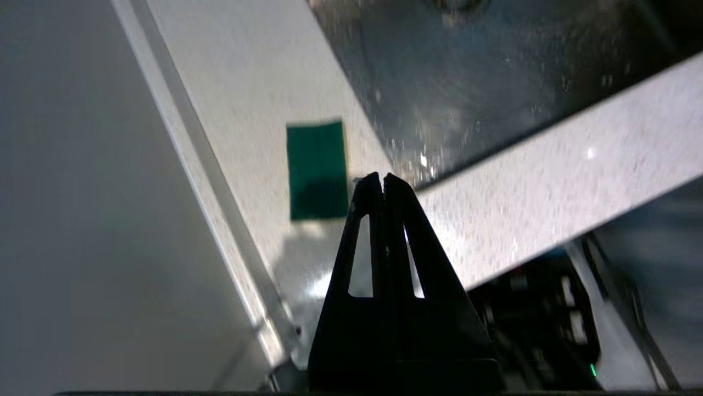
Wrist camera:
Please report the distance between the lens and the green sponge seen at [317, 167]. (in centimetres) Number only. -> 32.8
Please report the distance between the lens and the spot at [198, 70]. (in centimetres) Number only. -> 36.3
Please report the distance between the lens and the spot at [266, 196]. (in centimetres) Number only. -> 34.7
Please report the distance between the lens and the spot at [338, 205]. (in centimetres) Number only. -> 32.7
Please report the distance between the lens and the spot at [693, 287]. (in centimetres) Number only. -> 80.3
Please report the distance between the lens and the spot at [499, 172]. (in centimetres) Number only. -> 34.0
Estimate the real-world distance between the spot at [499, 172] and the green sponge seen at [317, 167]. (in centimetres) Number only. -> 17.4
